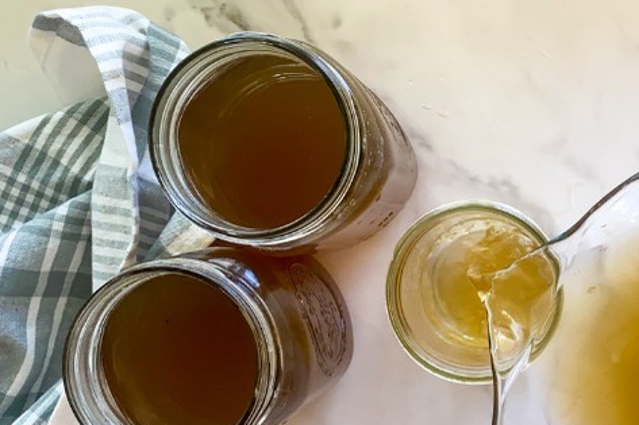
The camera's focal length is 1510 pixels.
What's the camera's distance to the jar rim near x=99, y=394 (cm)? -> 61.1
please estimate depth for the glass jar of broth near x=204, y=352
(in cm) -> 63.3
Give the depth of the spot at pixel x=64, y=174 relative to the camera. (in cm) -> 68.9
